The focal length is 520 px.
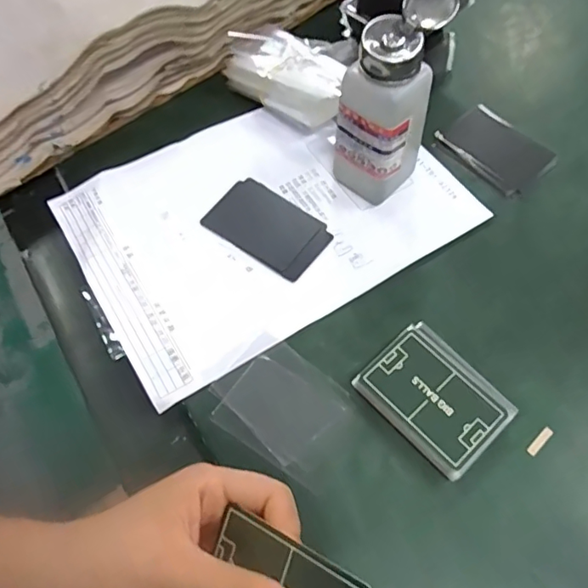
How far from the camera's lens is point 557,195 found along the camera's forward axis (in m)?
0.426

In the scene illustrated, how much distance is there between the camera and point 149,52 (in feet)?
1.501

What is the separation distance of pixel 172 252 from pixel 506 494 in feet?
0.953

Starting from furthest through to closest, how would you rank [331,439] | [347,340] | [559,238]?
[559,238] → [347,340] → [331,439]

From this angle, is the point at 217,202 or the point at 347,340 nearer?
the point at 347,340

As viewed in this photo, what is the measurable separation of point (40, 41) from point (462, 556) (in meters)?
0.479

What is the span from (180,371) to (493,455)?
0.713 feet

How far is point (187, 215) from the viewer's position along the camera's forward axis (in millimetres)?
427

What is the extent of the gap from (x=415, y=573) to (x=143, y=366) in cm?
22.2

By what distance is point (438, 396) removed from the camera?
33.2cm

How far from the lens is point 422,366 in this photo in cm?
34.2

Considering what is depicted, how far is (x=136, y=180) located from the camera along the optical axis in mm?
445

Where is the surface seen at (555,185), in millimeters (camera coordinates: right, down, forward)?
(218, -90, 431)

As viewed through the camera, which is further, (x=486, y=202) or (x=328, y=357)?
(x=486, y=202)

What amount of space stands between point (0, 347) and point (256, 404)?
3.807 ft

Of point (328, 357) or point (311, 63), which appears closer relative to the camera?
point (328, 357)

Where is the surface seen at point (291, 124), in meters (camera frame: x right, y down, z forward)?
(-0.002, -0.152, 0.476)

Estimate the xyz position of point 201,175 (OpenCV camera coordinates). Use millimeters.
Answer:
(-77, -99, 446)

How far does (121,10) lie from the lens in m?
0.431

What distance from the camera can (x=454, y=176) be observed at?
0.436 meters

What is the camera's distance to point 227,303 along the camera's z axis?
1.274 feet

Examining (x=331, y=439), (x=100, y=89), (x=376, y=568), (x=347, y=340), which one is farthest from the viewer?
(x=100, y=89)

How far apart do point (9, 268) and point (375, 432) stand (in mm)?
1279
